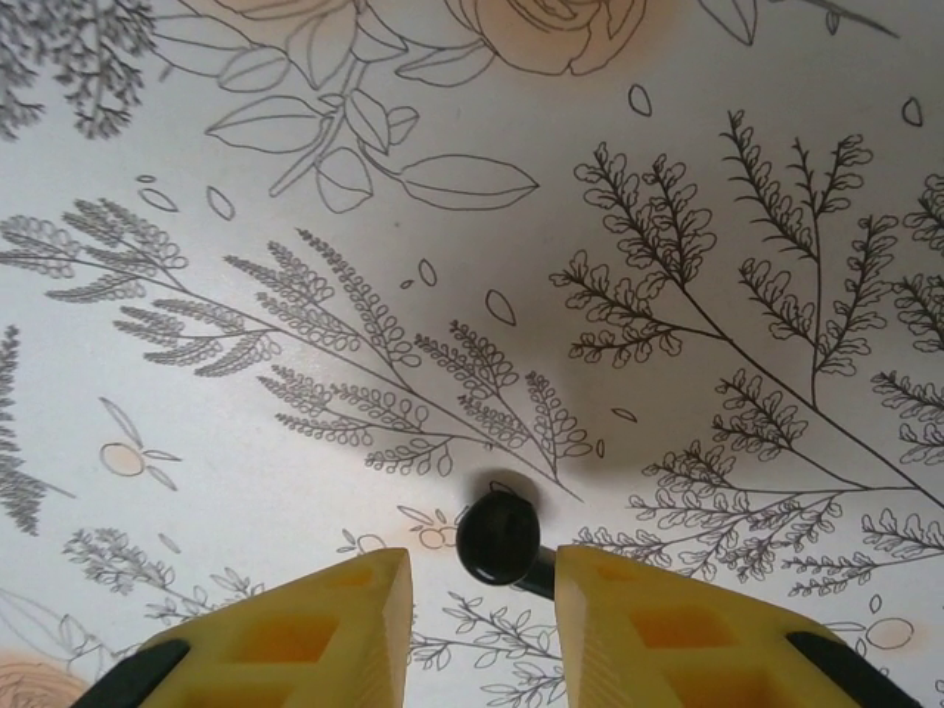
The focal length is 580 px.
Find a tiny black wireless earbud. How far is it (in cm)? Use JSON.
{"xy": [499, 546], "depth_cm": 10.4}
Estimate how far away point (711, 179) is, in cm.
8.5
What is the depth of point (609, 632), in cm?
6.4
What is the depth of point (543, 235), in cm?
9.0
